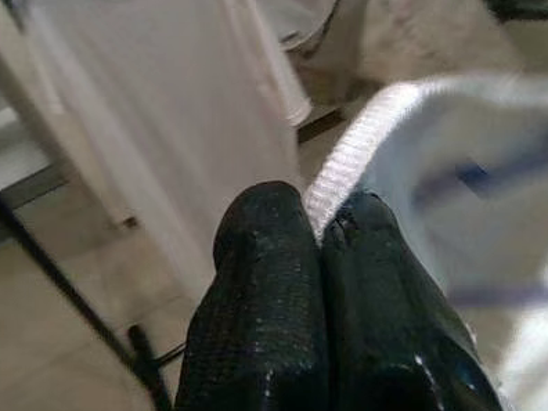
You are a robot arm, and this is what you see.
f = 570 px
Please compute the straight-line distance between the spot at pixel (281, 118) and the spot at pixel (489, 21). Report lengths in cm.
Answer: 34 cm.
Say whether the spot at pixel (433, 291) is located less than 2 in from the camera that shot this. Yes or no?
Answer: No.
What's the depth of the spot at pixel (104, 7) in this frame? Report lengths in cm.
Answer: 70 cm.
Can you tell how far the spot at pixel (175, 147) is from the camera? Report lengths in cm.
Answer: 86 cm.
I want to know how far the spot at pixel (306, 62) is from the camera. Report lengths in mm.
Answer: 818 mm.
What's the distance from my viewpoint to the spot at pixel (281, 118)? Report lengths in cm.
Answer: 75 cm.
